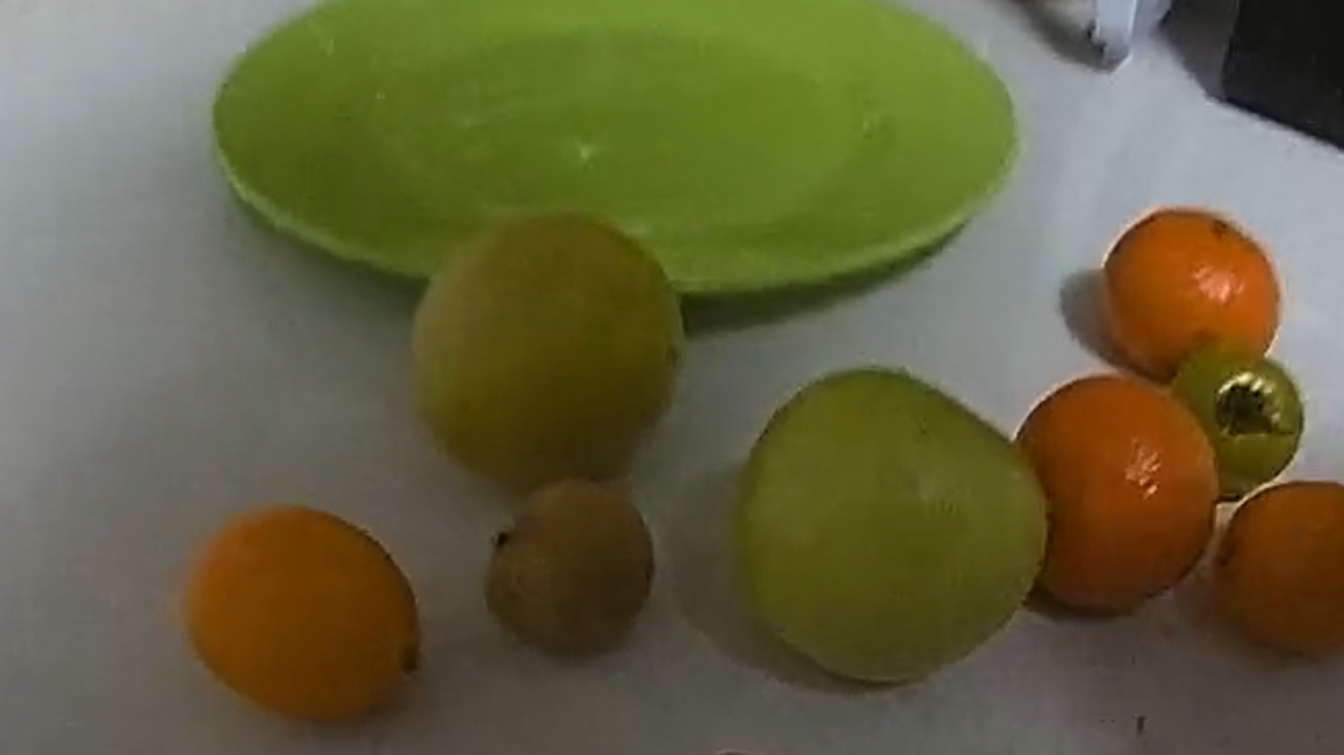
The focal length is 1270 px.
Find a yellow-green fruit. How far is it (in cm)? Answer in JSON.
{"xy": [550, 330], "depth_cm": 21.7}
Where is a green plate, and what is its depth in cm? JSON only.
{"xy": [756, 116], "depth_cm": 35.6}
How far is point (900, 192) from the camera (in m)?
0.305
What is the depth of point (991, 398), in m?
0.267
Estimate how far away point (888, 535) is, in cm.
18.3
